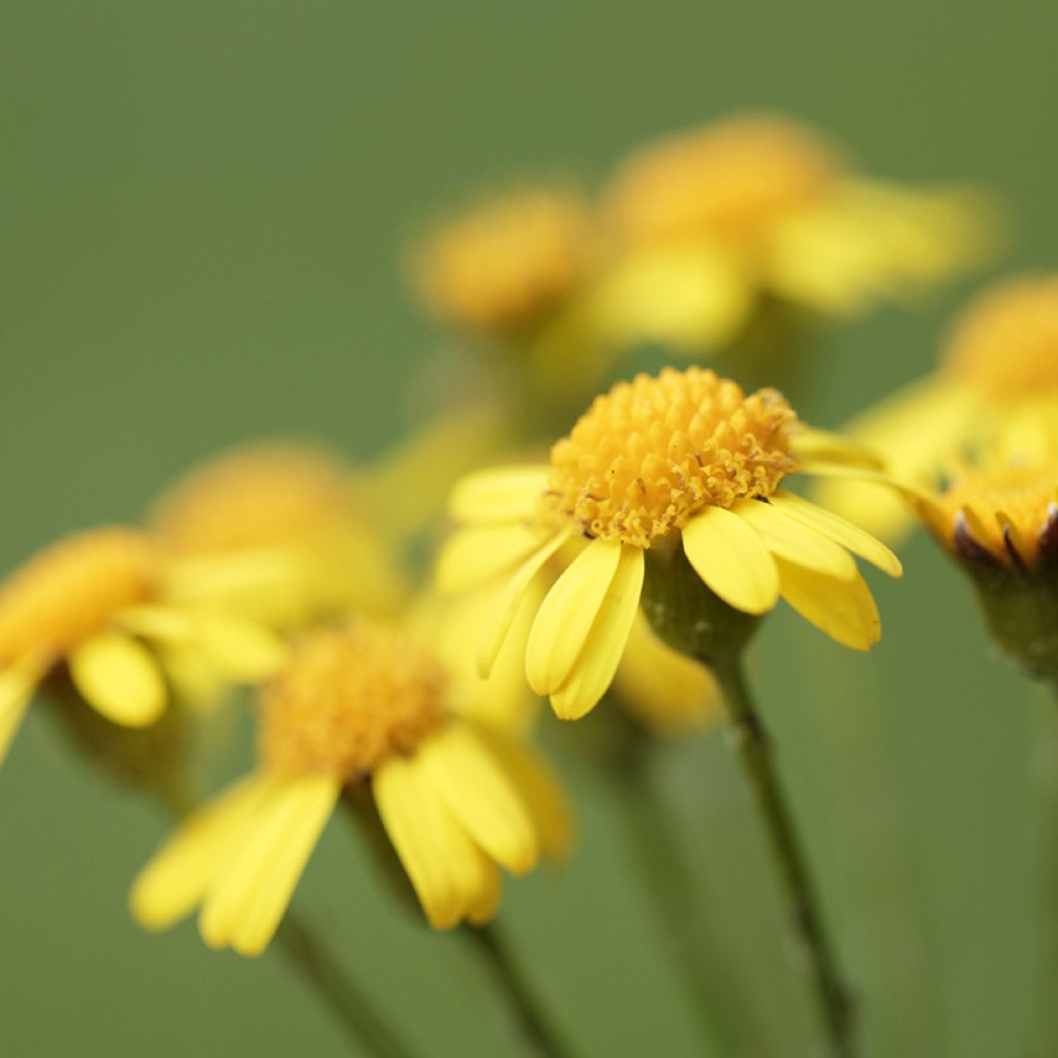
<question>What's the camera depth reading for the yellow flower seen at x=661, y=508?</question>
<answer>Roughly 8.1 centimeters.</answer>
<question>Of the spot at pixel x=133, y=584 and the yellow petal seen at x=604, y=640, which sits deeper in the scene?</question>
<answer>The spot at pixel x=133, y=584 is the farther one.</answer>
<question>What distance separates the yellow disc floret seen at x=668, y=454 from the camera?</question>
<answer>Estimated at 8.2 centimeters.</answer>
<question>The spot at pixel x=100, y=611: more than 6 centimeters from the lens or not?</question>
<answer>yes</answer>
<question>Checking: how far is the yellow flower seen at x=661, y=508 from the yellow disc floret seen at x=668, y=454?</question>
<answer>Straight line: 0.2 centimeters.</answer>
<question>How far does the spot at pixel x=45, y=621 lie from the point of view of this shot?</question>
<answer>It's 9.6 centimeters away.</answer>
